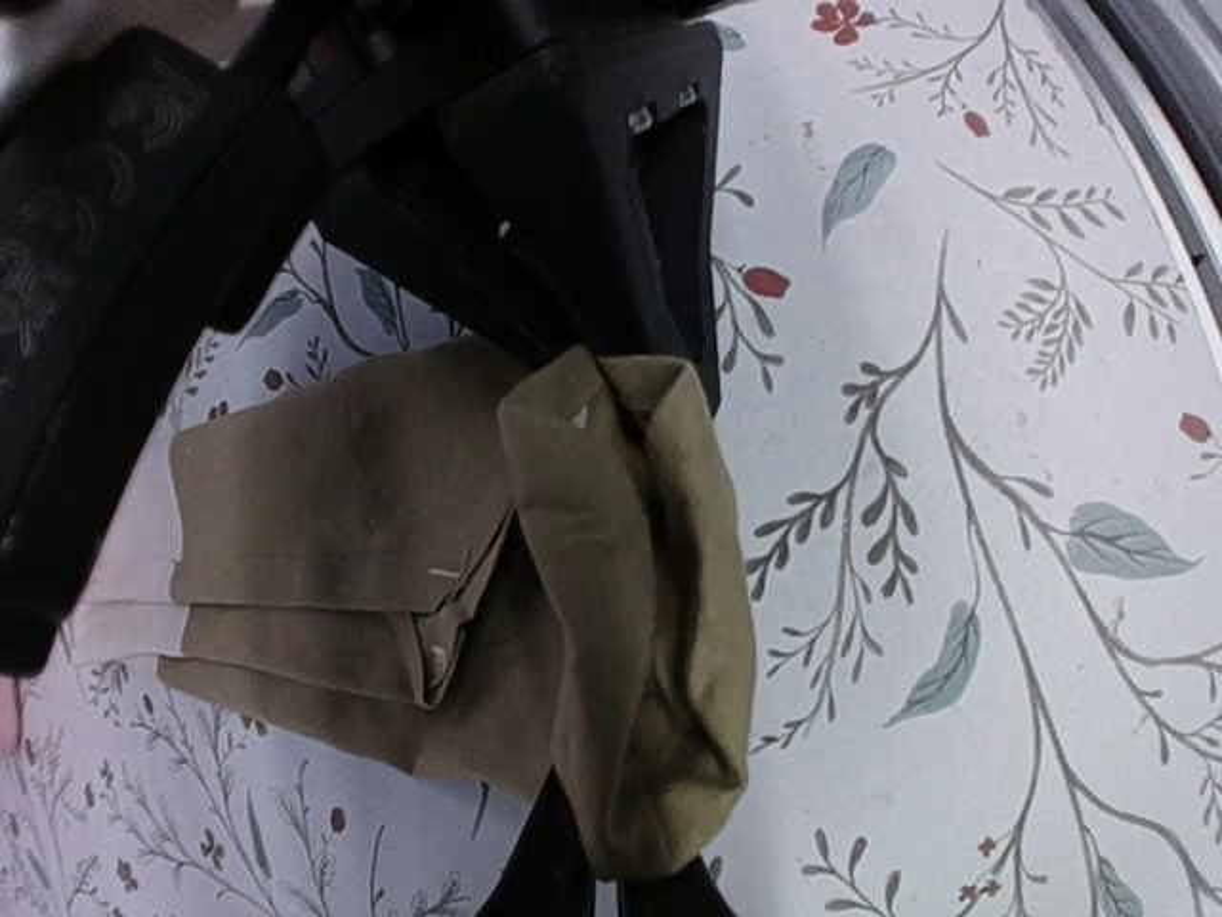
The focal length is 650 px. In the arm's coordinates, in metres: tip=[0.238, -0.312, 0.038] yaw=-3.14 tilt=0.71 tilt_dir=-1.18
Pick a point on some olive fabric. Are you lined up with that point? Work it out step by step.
Olive fabric: at (461, 564)
Spot straight below the gripper: (661, 730)
Gap right in the image: about -0.040 m
Gap up in the image: about 0.035 m
Image right, in the arm's axes = (cos(yaw), sin(yaw)) = (cos(-3.14), sin(-3.14)) = (-1.000, -0.002)
Image up, in the arm's axes = (-sin(yaw), cos(yaw)) = (0.002, -1.000)
Move = gap right * image right + gap up * image up = -0.040 * (-1.000, -0.002) + 0.035 * (0.002, -1.000) = (0.040, -0.035) m
Target = tip + move = (0.238, -0.312) + (0.040, -0.035) = (0.278, -0.347) m
Distance to move = sqrt(0.040^2 + (-0.035)^2) = 0.053 m
Lined up (within 0.02 m)? 0.053 >= 0.02, so no
